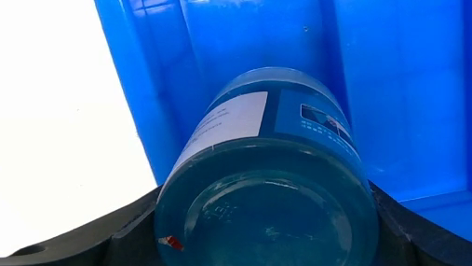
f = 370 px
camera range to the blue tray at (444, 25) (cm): 21.7
